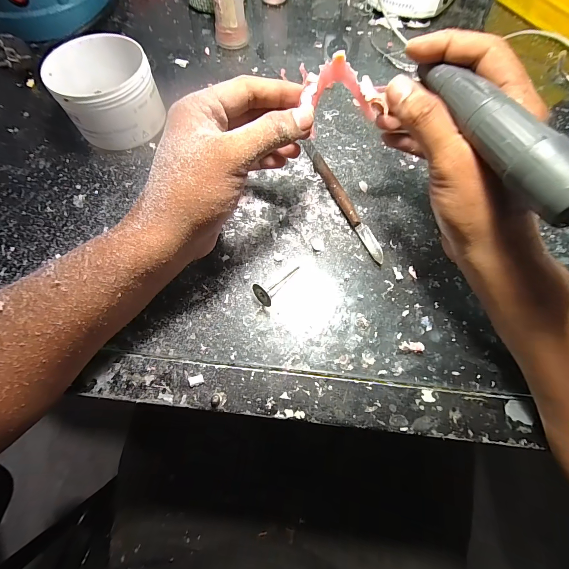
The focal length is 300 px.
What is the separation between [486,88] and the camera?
162 mm

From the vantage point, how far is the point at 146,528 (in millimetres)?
354

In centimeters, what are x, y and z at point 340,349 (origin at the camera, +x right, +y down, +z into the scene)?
(4.4, 5.1, 23.1)

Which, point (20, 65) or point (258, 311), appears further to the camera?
point (20, 65)

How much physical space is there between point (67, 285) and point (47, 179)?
0.638 ft

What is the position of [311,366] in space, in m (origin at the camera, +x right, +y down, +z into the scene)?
(0.020, 0.062, 0.226)

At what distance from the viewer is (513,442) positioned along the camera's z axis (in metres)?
0.206

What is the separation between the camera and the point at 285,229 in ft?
0.894

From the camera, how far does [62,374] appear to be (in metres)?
0.191

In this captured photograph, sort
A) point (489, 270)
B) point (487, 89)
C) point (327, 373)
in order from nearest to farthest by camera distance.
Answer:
1. point (487, 89)
2. point (489, 270)
3. point (327, 373)

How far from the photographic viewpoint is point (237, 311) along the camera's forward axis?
242 millimetres

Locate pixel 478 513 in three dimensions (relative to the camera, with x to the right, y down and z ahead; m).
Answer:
(0.561, 0.663, 0.855)

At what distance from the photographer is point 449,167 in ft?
0.580

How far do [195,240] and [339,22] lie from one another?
416 mm

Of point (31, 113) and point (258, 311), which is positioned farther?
point (31, 113)

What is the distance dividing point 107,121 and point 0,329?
21.2cm

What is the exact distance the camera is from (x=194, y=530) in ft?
1.156

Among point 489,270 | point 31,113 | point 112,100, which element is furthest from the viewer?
point 31,113

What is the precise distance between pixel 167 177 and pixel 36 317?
110 millimetres

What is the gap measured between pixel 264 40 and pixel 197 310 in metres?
0.380

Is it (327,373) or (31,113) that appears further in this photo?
(31,113)

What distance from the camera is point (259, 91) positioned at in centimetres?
20.4

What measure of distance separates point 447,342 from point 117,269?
242mm
